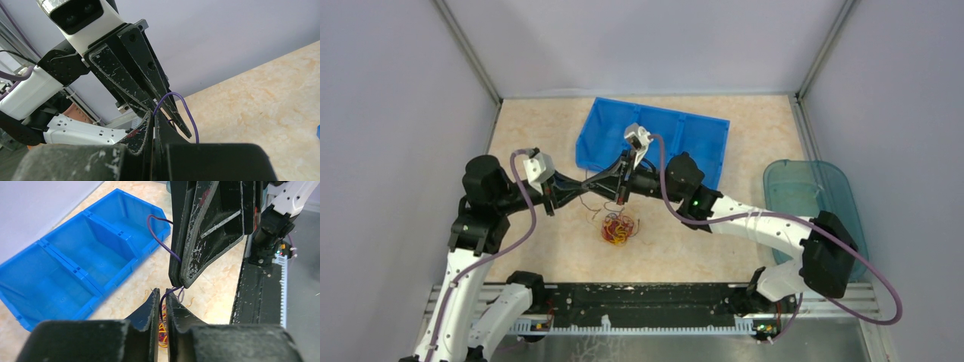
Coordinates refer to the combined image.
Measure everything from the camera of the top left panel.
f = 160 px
> Distance from camera to the surface at (121, 99): does it exceed 0.44m? (yes/no)
no
> What's the distance between the surface at (224, 103) and the surface at (24, 17)?
0.737m
> What is the distance between the camera and the surface at (90, 133)?
0.409m
> dist the surface at (121, 99) to the surface at (50, 58)?
0.145m
> Find the depth of the surface at (35, 11).
0.529m
